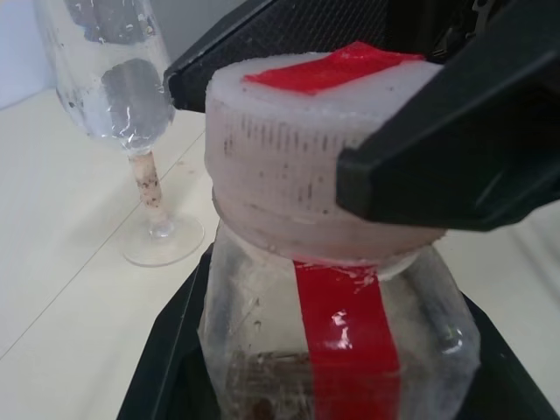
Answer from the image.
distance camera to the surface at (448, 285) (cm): 6.5
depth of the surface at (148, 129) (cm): 22.5
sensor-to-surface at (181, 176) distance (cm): 38.5
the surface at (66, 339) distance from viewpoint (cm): 21.9
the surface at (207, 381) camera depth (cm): 6.0
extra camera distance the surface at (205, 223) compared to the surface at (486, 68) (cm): 26.7
